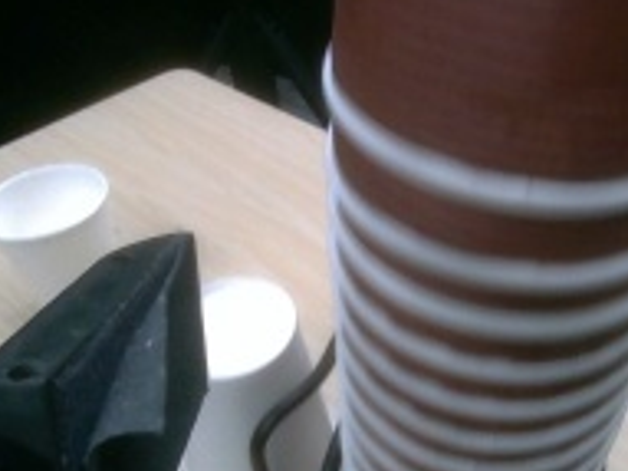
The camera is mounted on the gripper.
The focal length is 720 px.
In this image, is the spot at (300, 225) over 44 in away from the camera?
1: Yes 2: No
2

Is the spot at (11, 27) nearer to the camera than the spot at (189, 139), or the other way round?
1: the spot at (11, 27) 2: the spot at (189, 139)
2

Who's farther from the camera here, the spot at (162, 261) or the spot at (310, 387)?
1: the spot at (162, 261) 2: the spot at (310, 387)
2

